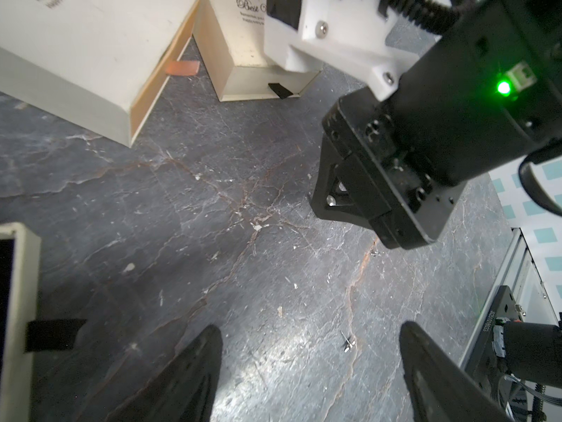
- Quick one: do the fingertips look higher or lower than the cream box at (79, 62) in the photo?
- In the photo, the fingertips appear lower than the cream box at (79, 62).
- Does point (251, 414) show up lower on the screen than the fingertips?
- Yes.
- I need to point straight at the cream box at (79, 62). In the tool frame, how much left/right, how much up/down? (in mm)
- Go 94 millimetres left and 93 millimetres up.
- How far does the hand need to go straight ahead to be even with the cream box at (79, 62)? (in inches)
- About 1.9 inches.
